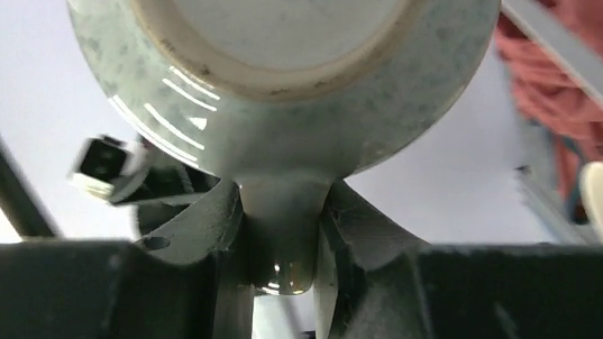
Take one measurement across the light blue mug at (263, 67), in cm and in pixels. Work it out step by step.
True span ≈ 7.3 cm
Endpoints: (91, 67), (476, 67)
Apparent span = 476 − 91 = 385 px
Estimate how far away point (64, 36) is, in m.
0.785
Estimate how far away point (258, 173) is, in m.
0.086
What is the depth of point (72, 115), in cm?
83.4
